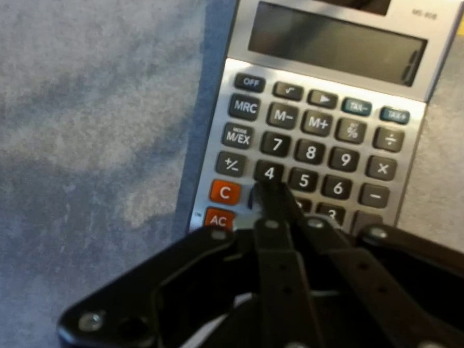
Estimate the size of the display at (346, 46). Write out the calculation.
Physical size ≈ 8.2 cm
Endpoints: (253, 25), (419, 64)
Apparent size = √((419 − 253)² + (64 − 25)²) = 171 px
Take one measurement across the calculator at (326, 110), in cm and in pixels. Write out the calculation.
Physical size ≈ 10.1 cm
Endpoints: (219, 86), (419, 131)
Apparent size = √((419 − 219)² + (131 − 86)²) = 205 px
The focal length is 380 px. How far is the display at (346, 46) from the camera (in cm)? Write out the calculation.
Depth = focal length × physical size ÷ apparent size = 380 × 8.2 ÷ 171 = 18.2 cm
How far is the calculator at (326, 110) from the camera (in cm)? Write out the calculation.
Depth = focal length × physical size ÷ apparent size = 380 × 10.1 ÷ 205 = 18.7 cm
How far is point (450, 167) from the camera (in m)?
0.204
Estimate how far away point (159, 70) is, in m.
0.198
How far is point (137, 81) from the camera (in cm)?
19.8
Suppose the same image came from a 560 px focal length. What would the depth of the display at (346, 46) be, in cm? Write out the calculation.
Depth = focal length × physical size ÷ apparent size = 560 × 8.2 ÷ 171 = 26.9 cm
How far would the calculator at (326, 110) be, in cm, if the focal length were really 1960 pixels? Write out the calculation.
Depth = focal length × physical size ÷ apparent size = 1960 × 10.1 ÷ 205 = 96.6 cm
